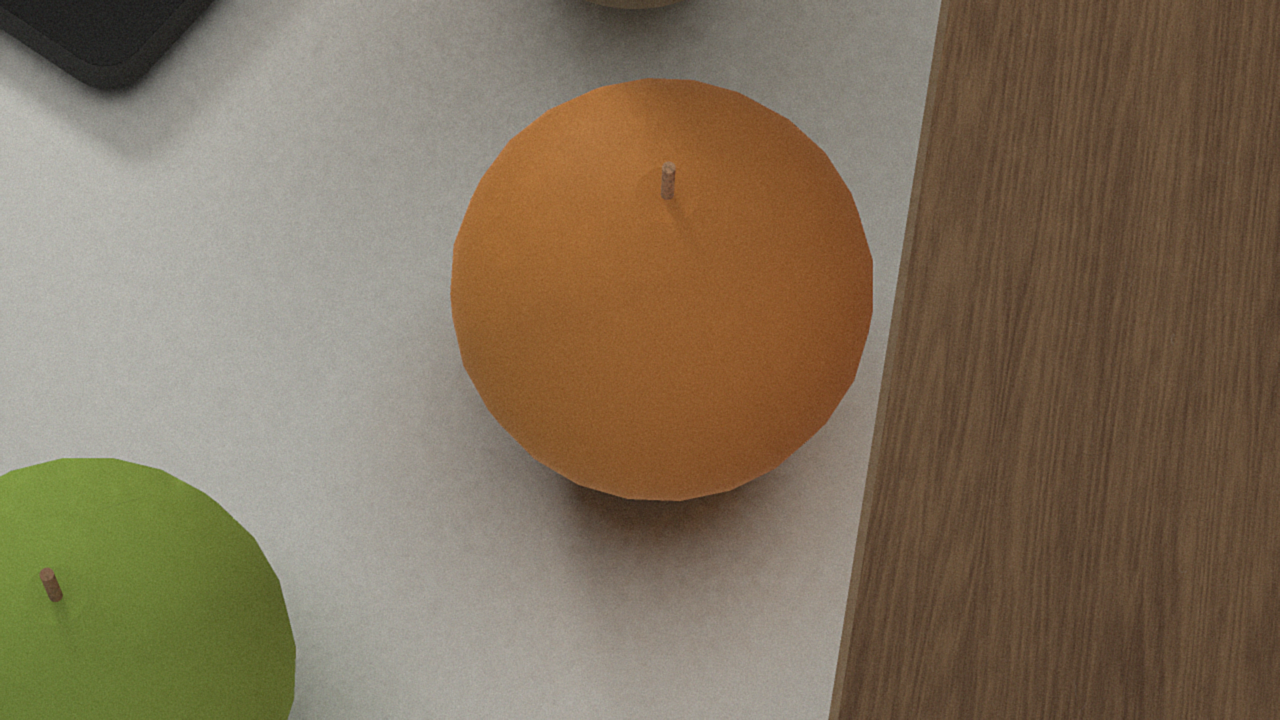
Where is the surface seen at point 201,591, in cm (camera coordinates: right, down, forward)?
(-7.9, 4.2, 53.5)

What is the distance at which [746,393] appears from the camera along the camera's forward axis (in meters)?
0.561

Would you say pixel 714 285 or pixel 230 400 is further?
pixel 230 400

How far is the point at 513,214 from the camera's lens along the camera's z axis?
0.567 meters

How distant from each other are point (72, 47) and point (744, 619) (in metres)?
0.195

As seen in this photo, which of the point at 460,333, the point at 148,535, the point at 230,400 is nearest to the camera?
the point at 148,535

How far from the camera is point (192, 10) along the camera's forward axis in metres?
0.659

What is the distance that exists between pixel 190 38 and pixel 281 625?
167 millimetres

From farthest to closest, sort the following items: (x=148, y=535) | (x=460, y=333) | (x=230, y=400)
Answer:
(x=230, y=400) → (x=460, y=333) → (x=148, y=535)

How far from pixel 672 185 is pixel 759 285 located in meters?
0.025

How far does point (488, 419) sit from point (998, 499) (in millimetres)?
872

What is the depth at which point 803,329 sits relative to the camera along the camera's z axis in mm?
562

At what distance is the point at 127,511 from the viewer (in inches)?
21.22

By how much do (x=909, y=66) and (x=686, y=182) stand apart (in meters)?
0.120

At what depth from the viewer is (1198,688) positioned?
1.427 m

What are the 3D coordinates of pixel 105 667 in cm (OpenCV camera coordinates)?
(-9.4, 5.4, 52.3)

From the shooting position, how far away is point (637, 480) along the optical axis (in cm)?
57.5

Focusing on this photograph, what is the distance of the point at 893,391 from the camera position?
4.897ft

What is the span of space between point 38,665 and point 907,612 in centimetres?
95.1

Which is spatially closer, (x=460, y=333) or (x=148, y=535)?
(x=148, y=535)

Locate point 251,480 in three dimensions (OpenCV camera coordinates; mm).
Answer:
(-80, 25, 616)

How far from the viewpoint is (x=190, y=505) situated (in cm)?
54.9
